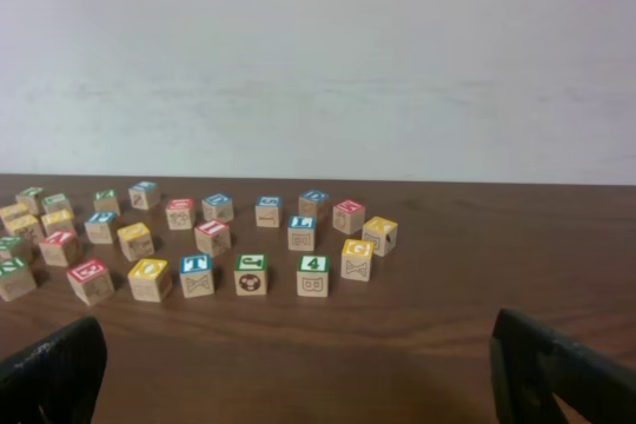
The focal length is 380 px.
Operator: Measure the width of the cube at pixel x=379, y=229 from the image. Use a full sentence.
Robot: Edge to edge, the cube at pixel x=379, y=229 spans 0.037 meters.
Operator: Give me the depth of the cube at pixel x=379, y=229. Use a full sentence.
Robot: From the lens, the cube at pixel x=379, y=229 is about 0.431 meters away.
